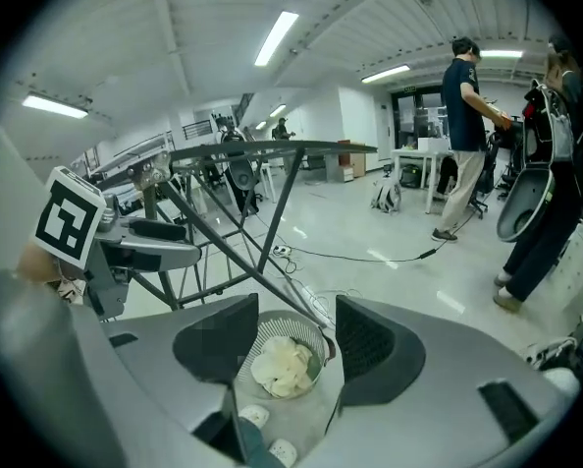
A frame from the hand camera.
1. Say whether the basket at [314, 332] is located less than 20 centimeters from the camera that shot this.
No.
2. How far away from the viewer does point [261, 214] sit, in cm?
Around 241 centimeters.
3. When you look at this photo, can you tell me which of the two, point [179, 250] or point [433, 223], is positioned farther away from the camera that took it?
Point [433, 223].
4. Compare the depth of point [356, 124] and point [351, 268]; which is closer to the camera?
Point [351, 268].
